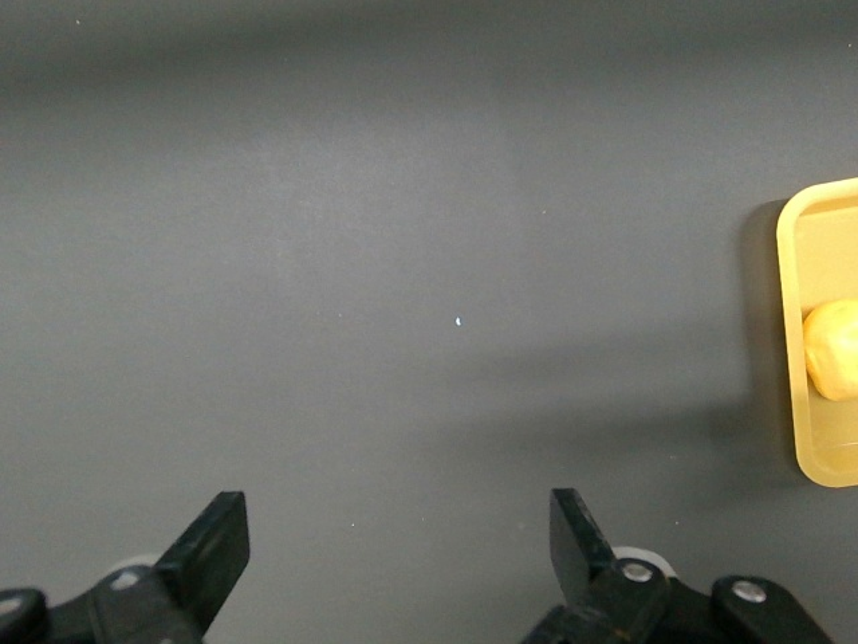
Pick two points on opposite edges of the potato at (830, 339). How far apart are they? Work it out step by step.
Real span ≈ 8.1 cm
Edge pixels: (830, 302), (830, 399)
Span in the image = 399 - 302 = 97 px
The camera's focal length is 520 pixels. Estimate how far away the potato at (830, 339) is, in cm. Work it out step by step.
Depth = focal length × real span / span in the image = 520 × 8.1 / 97 = 43.4 cm
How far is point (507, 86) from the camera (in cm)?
44.6
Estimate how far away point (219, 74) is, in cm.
44.9
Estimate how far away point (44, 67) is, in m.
0.451
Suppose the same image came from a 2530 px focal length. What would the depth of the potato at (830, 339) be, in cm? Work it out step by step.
Depth = focal length × real span / span in the image = 2530 × 8.1 / 97 = 211.3 cm
